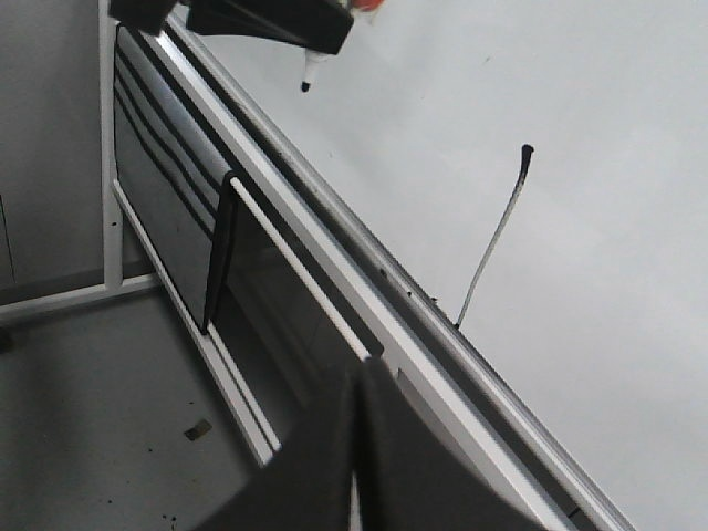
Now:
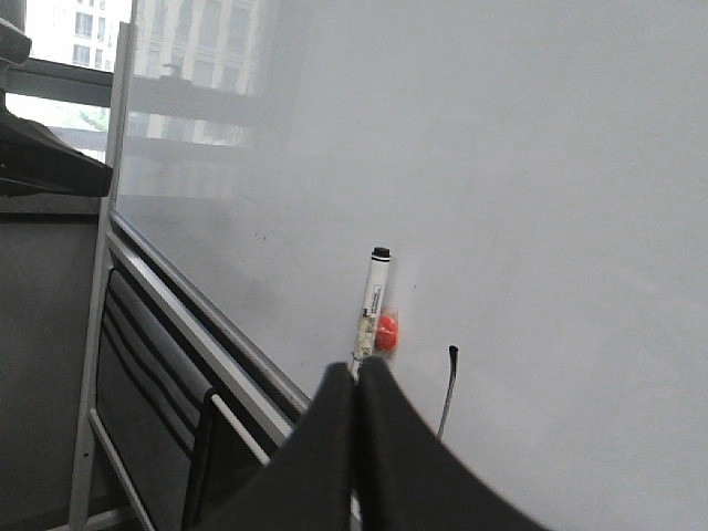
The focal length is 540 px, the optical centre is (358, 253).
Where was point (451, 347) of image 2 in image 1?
[525, 147]
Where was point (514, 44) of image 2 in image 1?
out of view
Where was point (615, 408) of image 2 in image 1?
out of view
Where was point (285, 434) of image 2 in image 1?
[309, 228]
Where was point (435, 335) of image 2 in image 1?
[506, 128]
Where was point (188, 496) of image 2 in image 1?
[211, 275]
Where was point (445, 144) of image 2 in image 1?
out of view
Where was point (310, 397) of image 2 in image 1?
[336, 192]
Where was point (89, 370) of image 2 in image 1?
[106, 139]
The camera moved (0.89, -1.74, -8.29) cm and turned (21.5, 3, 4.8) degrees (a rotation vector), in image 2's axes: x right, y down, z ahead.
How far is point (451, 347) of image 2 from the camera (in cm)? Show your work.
In image 1: (525, 147)
Lens distortion: small
Corrected for the turn = (525, 147) rotated by (-21.5, -3, -4.8) degrees = (492, 340)
Disparity in x = 492 - 451 = 41 px
Pixels from centre = 492 - 358 = 134 px
Depth = (focal length * move right - pixels from centre * move ahead) / disparity = (540 * 0.89 - 134 * (-8.29)) / 41 = (480.6 - (-1110.86)) / 41 = 1591.46 / 41 = 38.8 cm
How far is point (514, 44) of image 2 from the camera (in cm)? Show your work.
In image 1: out of view, so can't triangulate
Depth ≈ 34.7 cm
